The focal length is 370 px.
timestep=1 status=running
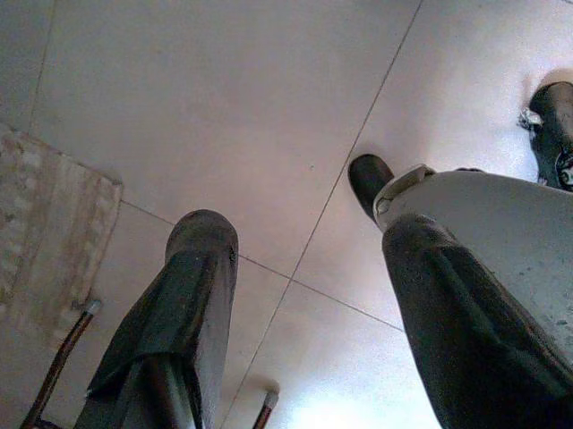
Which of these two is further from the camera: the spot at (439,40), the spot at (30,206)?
spot at (30,206)
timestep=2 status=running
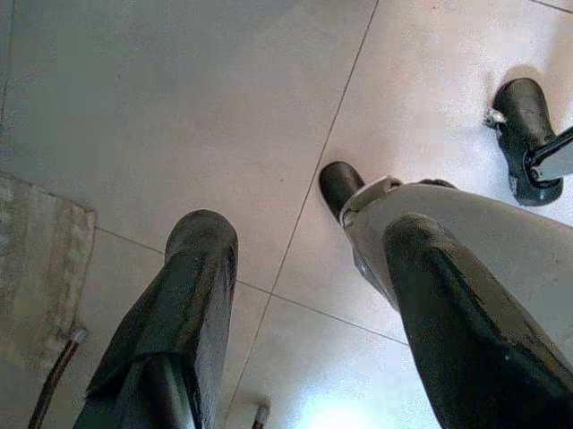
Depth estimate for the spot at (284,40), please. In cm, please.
55.2
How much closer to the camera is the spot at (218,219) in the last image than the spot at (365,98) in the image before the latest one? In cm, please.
47.3
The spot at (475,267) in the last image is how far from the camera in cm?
7.2
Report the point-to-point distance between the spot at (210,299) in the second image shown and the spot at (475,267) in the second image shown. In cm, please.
5.2
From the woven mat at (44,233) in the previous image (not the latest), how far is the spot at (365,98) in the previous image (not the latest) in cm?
65.5
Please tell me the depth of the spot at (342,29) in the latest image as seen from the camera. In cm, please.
54.0
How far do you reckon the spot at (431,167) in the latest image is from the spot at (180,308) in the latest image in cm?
57.6
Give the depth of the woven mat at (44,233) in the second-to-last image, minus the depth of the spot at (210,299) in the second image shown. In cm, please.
64.5
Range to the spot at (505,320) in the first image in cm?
6.0
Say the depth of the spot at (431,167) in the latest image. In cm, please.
57.6
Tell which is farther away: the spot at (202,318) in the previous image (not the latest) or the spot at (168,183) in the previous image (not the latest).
spot at (168,183) in the previous image (not the latest)
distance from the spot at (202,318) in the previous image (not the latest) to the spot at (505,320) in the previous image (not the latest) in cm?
5.1
